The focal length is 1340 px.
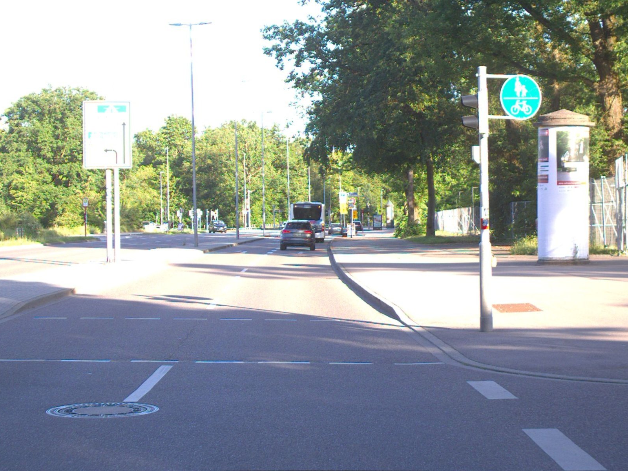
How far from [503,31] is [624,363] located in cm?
4472

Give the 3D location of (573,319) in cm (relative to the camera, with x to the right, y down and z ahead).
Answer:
(373, 120, 1933)

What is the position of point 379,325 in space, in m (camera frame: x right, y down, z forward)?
(0.97, 1.33, 19.86)

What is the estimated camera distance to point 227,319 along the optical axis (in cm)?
2067

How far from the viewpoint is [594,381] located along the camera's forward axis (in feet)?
40.2

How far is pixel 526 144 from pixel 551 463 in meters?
61.7

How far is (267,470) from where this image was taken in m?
8.06

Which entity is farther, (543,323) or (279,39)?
(279,39)

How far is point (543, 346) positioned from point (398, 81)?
180 ft

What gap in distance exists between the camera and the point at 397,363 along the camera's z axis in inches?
571

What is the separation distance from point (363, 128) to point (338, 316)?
5064cm

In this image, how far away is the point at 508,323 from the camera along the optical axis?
63.3ft

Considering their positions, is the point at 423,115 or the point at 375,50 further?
the point at 423,115

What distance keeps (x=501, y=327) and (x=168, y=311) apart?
690cm

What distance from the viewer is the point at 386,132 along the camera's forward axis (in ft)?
258

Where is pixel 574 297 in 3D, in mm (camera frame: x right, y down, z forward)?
(4516, 1067, 23274)

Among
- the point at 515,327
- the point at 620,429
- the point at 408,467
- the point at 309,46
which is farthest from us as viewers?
the point at 309,46

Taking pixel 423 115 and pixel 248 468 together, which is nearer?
pixel 248 468

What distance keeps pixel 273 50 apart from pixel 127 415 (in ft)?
204

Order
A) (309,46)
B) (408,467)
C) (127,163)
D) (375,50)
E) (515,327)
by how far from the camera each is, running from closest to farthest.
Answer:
(408,467), (515,327), (127,163), (375,50), (309,46)

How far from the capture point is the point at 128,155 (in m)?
42.3

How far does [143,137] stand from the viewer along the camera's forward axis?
4227cm

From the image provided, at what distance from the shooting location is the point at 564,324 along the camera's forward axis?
1873 cm
